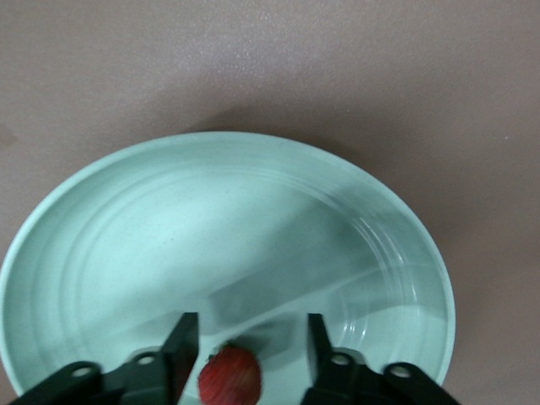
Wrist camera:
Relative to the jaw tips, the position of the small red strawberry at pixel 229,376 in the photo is lower.
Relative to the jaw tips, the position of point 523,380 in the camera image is lower.
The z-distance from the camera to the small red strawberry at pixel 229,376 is 0.15 m.
